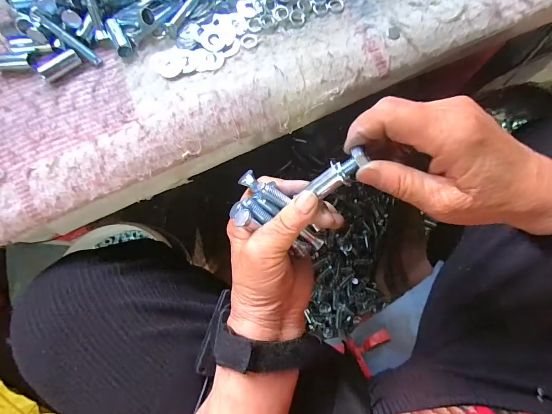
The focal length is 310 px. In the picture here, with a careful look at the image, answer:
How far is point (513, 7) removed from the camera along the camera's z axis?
10.60 inches

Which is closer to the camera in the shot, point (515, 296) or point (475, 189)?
point (475, 189)

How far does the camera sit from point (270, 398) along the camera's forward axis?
223mm

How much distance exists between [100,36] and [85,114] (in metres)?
0.072

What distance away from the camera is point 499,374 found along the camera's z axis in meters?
0.288

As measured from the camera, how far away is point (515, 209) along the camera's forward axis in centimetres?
16.9

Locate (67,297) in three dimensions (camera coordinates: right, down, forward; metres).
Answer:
(-0.199, 0.086, 0.294)

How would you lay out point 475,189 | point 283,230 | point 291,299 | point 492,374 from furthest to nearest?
1. point 492,374
2. point 291,299
3. point 283,230
4. point 475,189

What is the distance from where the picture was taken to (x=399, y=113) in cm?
17.0

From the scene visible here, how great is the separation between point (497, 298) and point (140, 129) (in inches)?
15.01

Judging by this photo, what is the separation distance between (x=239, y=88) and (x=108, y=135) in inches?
4.31

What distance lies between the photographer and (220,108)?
0.249 metres

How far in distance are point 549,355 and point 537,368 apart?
0.017 metres

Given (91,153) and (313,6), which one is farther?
(313,6)

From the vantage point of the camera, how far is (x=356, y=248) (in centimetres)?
66.3

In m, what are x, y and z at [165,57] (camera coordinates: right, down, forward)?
(-0.096, -0.129, 0.266)

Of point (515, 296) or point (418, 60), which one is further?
point (515, 296)

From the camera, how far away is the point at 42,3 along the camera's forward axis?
0.805 feet

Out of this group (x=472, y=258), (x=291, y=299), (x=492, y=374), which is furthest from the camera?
(x=472, y=258)

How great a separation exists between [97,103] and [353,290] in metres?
0.558

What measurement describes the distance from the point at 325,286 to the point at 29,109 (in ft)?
1.796

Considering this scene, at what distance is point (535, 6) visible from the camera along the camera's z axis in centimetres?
27.1

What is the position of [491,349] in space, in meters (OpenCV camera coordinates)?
(0.213, 0.140, 0.304)
